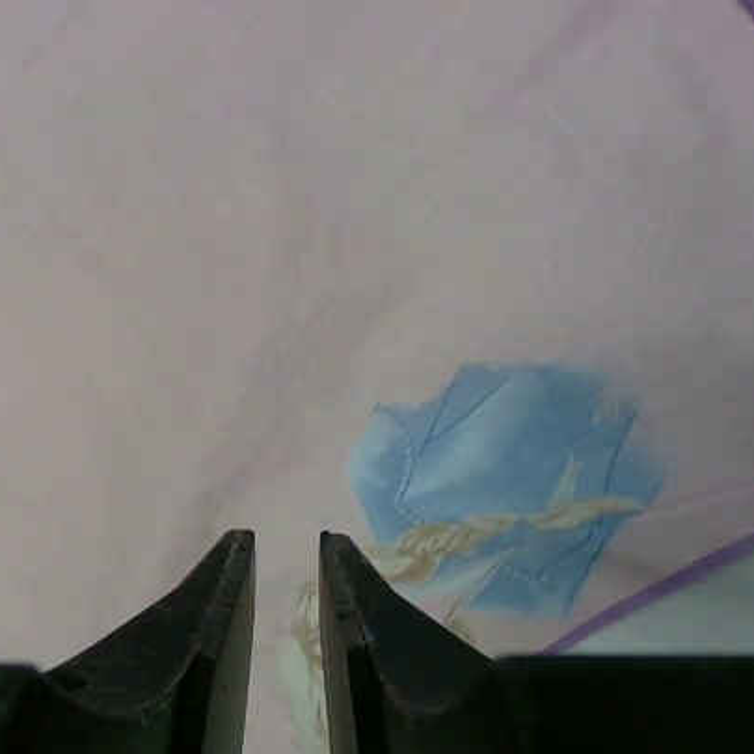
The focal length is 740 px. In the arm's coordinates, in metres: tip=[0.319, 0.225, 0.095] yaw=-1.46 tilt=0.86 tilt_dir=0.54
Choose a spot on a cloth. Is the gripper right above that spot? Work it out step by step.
Cloth: pixel (162, 282)
Where the gripper would land: (409, 488)
Offset right in the image ~ -0.086 m
Offset up in the image ~ 0.066 m
Image right, in the arm's axes = (cos(yaw), sin(yaw)) = (cos(-1.46), sin(-1.46)) = (0.111, -0.994)
Image up, in the arm's axes = (-sin(yaw), cos(yaw)) = (0.994, 0.111)
Move = offset right * image right + offset up * image up = -0.086 * (0.111, -0.994) + 0.066 * (0.994, 0.111) = (0.056, 0.093) m
New position = tip + move = (0.319, 0.225) + (0.056, 0.093) = (0.375, 0.318) m
Length of the move = sqrt(0.056**2 + 0.093**2) = 0.109 m
Lined up (within 0.02 m)? 0.109 >= 0.02, so no
